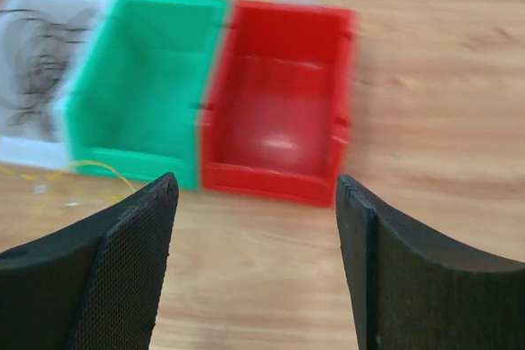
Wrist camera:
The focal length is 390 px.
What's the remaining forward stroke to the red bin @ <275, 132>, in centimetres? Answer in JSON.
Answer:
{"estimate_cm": 17.4}
